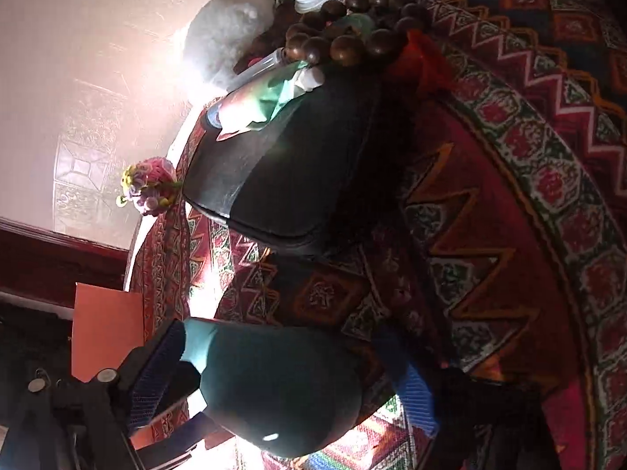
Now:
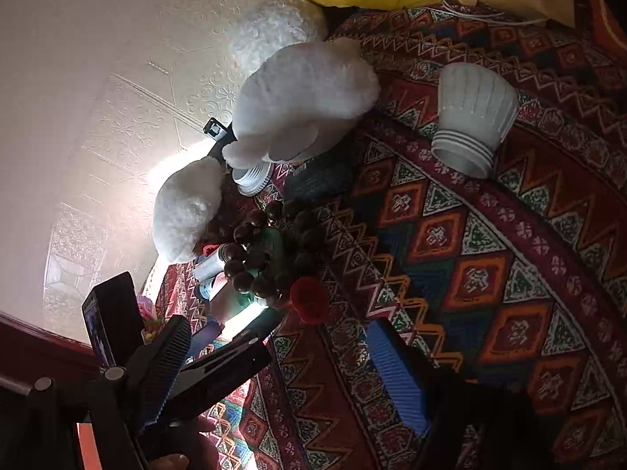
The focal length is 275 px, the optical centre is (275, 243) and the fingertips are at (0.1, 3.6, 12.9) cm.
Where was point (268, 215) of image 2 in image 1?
[348, 3]
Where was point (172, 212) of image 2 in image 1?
[212, 22]
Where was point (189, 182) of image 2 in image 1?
out of view
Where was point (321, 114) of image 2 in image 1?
out of view
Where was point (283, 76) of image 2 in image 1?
out of view
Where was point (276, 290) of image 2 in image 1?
[368, 48]
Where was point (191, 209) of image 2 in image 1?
[238, 17]
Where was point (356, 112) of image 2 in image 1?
out of view
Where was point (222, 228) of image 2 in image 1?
[275, 41]
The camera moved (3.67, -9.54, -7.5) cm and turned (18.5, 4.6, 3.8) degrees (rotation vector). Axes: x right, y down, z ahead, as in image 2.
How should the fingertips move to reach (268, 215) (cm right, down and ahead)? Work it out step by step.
In image 1: (348, 3)
Lens distortion: too large to triangulate
Depth ≈ 26.3 cm
Right of the camera = (x - centre x) * depth / focal length = (268 - 275) * 26.3 / 275 = -0.7 cm
Down from the camera = (y - centre y) * depth / focal length = (215 - 243) * 26.3 / 275 = -2.7 cm
From the fingertips = (right, down, depth) - fingertips = (-0.7, -2.7, 26.3) - (0.1, 3.6, 12.9) = (-0.8, -6.3, 13.4) cm
Between the fingers? no
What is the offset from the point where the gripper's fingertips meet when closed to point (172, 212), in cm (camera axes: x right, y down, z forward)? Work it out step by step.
In image 1: (212, 22)
Lens distortion: too large to triangulate
Depth ≈ 32.9 cm
Right of the camera ≈ -13.0 cm
Down from the camera ≈ -4.0 cm
From the fingertips = (right, down, depth) - fingertips = (-13.0, -4.0, 32.9) - (0.1, 3.6, 12.9) = (-13.1, -7.6, 20.0) cm
Between the fingers? no
